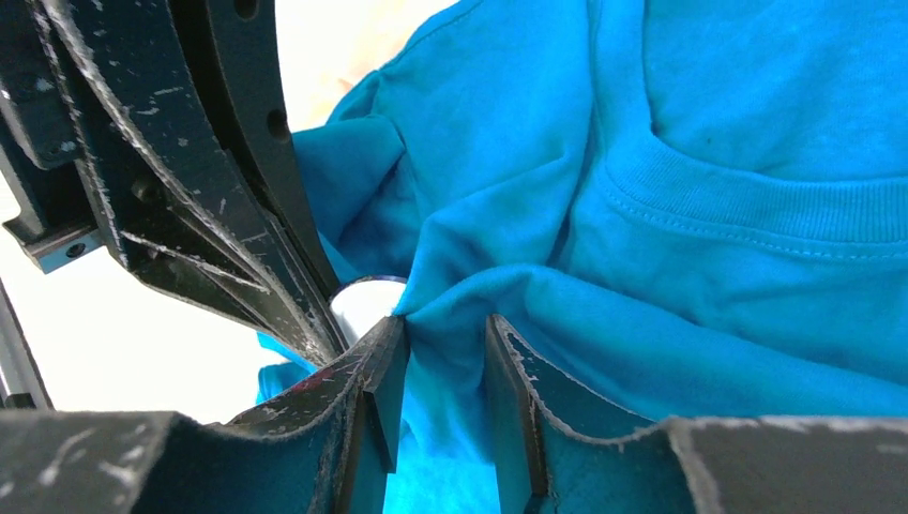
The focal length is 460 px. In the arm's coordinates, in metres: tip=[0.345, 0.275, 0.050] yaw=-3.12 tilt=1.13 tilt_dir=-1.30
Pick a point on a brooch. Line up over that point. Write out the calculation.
Brooch: pixel (364, 305)
Where the gripper would land: (442, 324)
Error right in the image ≈ -0.022 m
Error up in the image ≈ 0.006 m
Image right, in the arm's axes = (cos(yaw), sin(yaw)) = (cos(-3.12), sin(-3.12)) = (-1.000, -0.022)
Image up, in the arm's axes = (-sin(yaw), cos(yaw)) = (0.022, -1.000)
Move = error right × image right + error up × image up = -0.022 × (-1.000, -0.022) + 0.006 × (0.022, -1.000) = (0.022, -0.006) m
Goal = tip + move = (0.345, 0.275) + (0.022, -0.006) = (0.367, 0.269) m
Length of the move = √(0.022² + (-0.006)²) = 0.023 m
Lined up already (within 0.02 m)? 0.023 ≥ 0.02, so no
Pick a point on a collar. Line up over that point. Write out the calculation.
Collar: pixel (750, 203)
Where the gripper would land: (442, 324)
Error right in the image ≈ 0.090 m
Error up in the image ≈ 0.031 m
Image right, in the arm's axes = (cos(yaw), sin(yaw)) = (cos(-3.12), sin(-3.12)) = (-1.000, -0.022)
Image up, in the arm's axes = (-sin(yaw), cos(yaw)) = (0.022, -1.000)
Move = error right × image right + error up × image up = 0.090 × (-1.000, -0.022) + 0.031 × (0.022, -1.000) = (-0.089, -0.033) m
Goal = tip + move = (0.345, 0.275) + (-0.089, -0.033) = (0.256, 0.242) m
Length of the move = √((-0.089)² + (-0.033)²) = 0.095 m
Lined up already (within 0.02 m)? 0.095 ≥ 0.02, so no
